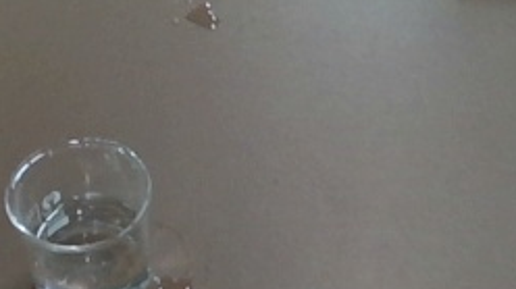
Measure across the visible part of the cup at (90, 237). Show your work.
True size ≈ 4.4 cm
Opposite edges: (30, 259), (148, 217)
Apparent size = √((148 - 30)² + (259 - 217)²) = 125 px
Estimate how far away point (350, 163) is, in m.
0.350
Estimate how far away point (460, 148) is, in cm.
35.4
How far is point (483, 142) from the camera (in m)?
0.356
